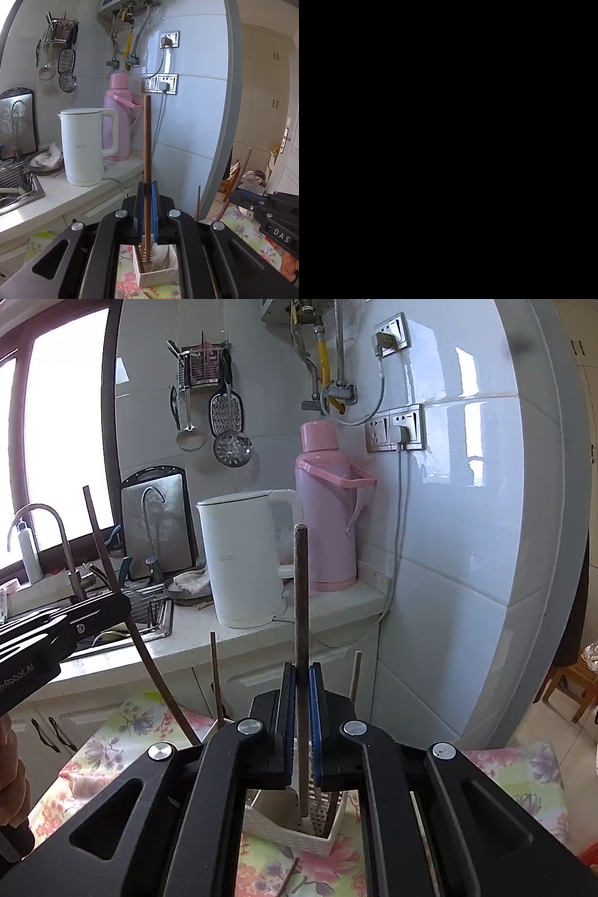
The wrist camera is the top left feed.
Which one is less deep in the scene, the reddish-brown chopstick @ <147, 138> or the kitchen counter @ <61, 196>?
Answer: The reddish-brown chopstick, it seems.
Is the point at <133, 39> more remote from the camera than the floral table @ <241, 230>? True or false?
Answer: True.
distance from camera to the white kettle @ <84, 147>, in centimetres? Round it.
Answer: It's 40 cm away.
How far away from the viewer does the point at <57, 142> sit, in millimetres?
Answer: Depth: 583 mm.
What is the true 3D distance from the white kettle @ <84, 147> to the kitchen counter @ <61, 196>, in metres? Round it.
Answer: That's roughly 0.18 m.
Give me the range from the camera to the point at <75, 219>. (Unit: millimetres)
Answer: It's 424 mm away.
